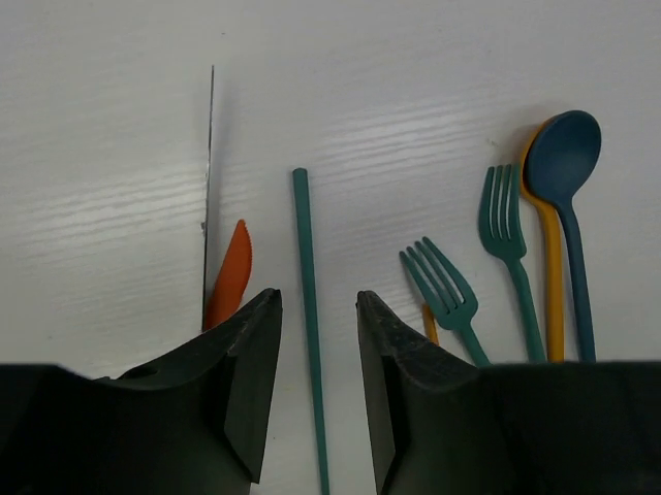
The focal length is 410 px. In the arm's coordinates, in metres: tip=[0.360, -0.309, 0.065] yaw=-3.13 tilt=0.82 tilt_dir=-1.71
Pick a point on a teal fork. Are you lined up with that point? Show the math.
Teal fork: pixel (452, 311)
Going straight down, the gripper lands at: (305, 278)
Offset right in the picture ≈ 0.071 m
Offset up in the picture ≈ -0.017 m
Picture right, in the arm's axes = (cos(yaw), sin(yaw)) = (cos(-3.13), sin(-3.13)) = (-1.000, -0.012)
Picture up, in the arm's axes = (-sin(yaw), cos(yaw)) = (0.012, -1.000)
Move = offset right · picture right + offset up · picture up = 0.071 · (-1.000, -0.012) + (-0.017) · (0.012, -1.000) = (-0.071, 0.016) m
Target = tip + move = (0.360, -0.309) + (-0.071, 0.016) = (0.289, -0.293) m
Distance to move = √((-0.071)² + 0.016²) = 0.073 m
Lined up (within 0.02 m)? 0.073 ≥ 0.02, so no
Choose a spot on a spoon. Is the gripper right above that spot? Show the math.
Spoon: pixel (563, 155)
Going straight down, the gripper lands at: (305, 278)
Offset right in the picture ≈ 0.123 m
Offset up in the picture ≈ 0.059 m
Picture right, in the arm's axes = (cos(yaw), sin(yaw)) = (cos(-3.13), sin(-3.13)) = (-1.000, -0.012)
Picture up, in the arm's axes = (-sin(yaw), cos(yaw)) = (0.012, -1.000)
Move = offset right · picture right + offset up · picture up = 0.123 · (-1.000, -0.012) + 0.059 · (0.012, -1.000) = (-0.122, -0.060) m
Target = tip + move = (0.360, -0.309) + (-0.122, -0.060) = (0.238, -0.369) m
Distance to move = √((-0.122)² + (-0.060)²) = 0.136 m
Lined up (within 0.02 m)? 0.136 ≥ 0.02, so no
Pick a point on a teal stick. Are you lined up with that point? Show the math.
Teal stick: pixel (302, 191)
Going straight down, the gripper lands at: (305, 278)
Offset right in the picture ≈ -0.002 m
Offset up in the picture ≈ 0.042 m
Picture right, in the arm's axes = (cos(yaw), sin(yaw)) = (cos(-3.13), sin(-3.13)) = (-1.000, -0.012)
Picture up, in the arm's axes = (-sin(yaw), cos(yaw)) = (0.012, -1.000)
Move = offset right · picture right + offset up · picture up = -0.002 · (-1.000, -0.012) + 0.042 · (0.012, -1.000) = (0.003, -0.042) m
Target = tip + move = (0.360, -0.309) + (0.003, -0.042) = (0.363, -0.351) m
Distance to move = √(0.003² + (-0.042)²) = 0.042 m
Lined up (within 0.02 m)? 0.042 ≥ 0.02, so no
